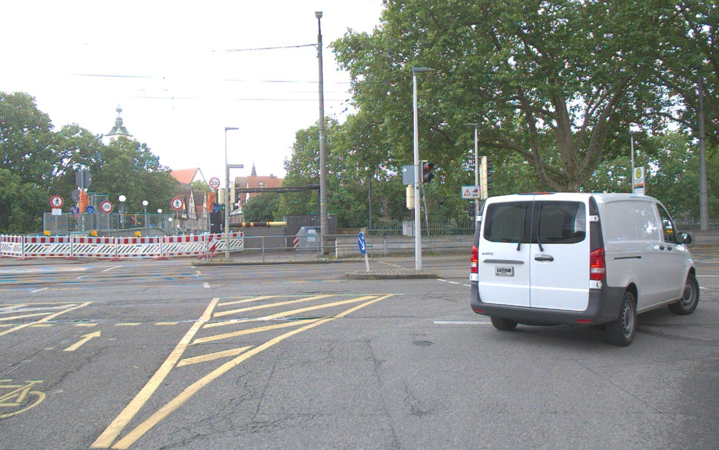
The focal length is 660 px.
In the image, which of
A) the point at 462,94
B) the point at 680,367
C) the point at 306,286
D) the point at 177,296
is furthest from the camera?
the point at 462,94

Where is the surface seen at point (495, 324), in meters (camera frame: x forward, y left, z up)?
(9.10, -1.88, -1.31)

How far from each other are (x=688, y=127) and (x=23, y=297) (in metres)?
39.9

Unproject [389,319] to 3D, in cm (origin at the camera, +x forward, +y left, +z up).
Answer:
(1031, -46, -141)

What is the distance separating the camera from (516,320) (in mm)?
8135

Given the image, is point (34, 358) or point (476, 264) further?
point (476, 264)

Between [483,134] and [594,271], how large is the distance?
94.4ft

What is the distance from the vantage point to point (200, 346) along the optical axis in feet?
26.7

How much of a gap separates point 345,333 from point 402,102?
2292 cm

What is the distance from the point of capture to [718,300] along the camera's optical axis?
1242cm

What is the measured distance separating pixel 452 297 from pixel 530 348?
15.7ft

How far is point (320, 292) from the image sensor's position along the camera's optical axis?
1407cm

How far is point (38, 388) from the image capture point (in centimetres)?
619

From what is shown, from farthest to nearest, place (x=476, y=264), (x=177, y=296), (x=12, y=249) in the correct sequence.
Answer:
(x=12, y=249), (x=177, y=296), (x=476, y=264)

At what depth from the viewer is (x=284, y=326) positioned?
31.9 feet

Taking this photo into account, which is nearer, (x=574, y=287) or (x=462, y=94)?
(x=574, y=287)

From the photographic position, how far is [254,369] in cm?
698

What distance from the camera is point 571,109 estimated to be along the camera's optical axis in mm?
39310

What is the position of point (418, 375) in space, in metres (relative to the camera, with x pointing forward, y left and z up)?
(6.78, -0.61, -1.47)

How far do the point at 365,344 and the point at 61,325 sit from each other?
496 centimetres

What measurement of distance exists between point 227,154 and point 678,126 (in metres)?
31.3

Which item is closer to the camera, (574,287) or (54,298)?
(574,287)

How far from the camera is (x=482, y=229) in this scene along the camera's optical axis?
851 cm
